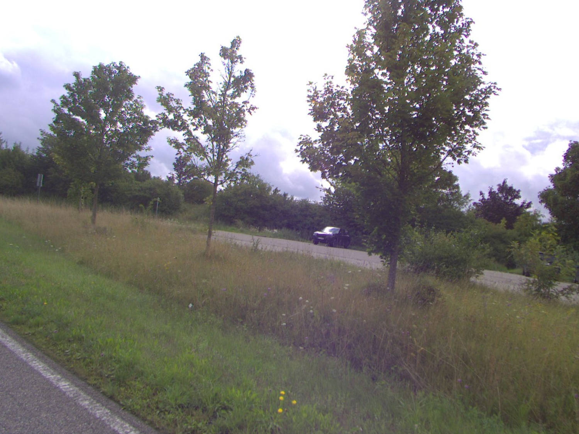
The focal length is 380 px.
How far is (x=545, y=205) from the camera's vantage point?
32.7 m

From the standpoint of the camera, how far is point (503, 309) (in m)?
7.36

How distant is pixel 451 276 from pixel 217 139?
8921 millimetres

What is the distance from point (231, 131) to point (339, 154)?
233 inches

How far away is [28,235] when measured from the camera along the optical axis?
14.2 meters

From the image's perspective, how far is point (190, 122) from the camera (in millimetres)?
11159

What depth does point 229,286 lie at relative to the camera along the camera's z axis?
313 inches

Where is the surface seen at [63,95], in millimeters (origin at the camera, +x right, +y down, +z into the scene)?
(-9735, -5057, 17358)

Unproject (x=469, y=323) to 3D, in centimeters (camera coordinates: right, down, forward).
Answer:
(332, 188, 676)

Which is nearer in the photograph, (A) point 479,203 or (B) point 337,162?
(B) point 337,162

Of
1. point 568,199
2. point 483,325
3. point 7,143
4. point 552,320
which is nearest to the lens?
point 483,325

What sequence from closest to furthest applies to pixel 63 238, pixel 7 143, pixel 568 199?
pixel 63 238, pixel 568 199, pixel 7 143

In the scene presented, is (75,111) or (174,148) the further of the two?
(75,111)

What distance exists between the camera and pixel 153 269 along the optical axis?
8773 mm

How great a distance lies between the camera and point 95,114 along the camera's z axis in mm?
16394

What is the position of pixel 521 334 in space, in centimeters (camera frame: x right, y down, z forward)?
(411, 200, 643)

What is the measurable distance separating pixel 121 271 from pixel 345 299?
18.2ft

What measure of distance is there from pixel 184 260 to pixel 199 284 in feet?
10.1

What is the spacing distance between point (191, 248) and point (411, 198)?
5.78 m

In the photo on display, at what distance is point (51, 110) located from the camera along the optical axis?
646 inches

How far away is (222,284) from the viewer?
7898 millimetres

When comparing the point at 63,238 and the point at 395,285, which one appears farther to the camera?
the point at 63,238

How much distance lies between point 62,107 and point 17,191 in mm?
33859
